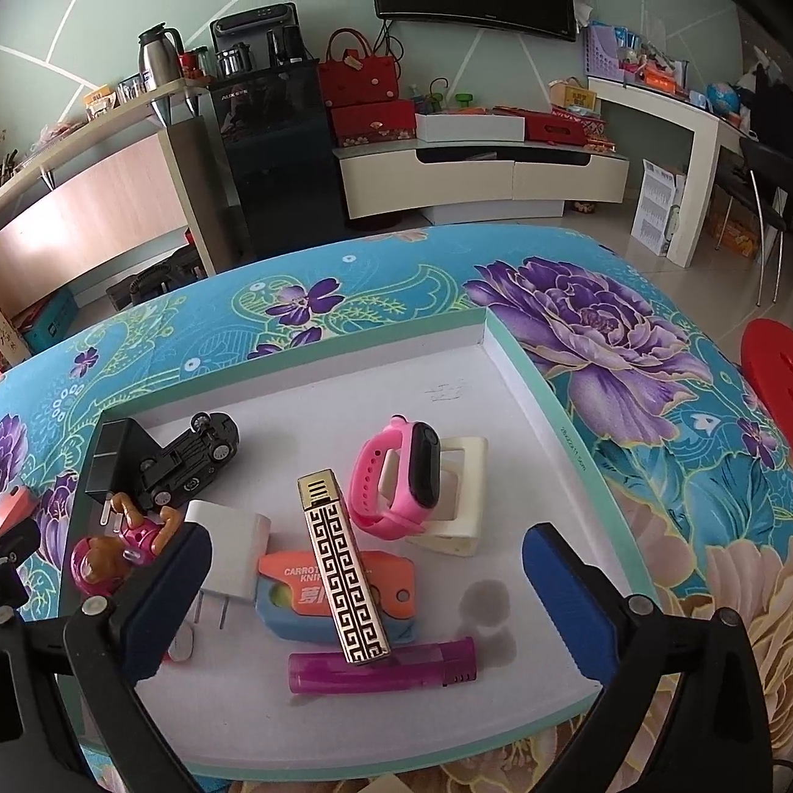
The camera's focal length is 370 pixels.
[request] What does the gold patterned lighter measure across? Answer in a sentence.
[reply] Edge to edge, the gold patterned lighter spans 0.016 metres.
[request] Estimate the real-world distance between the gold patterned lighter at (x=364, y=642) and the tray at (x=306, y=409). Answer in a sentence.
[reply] Measured in 3D, the distance from the gold patterned lighter at (x=364, y=642) to the tray at (x=306, y=409) is 0.155 metres.
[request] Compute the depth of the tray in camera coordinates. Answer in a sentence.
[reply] The distance from the camera to the tray is 0.238 metres.
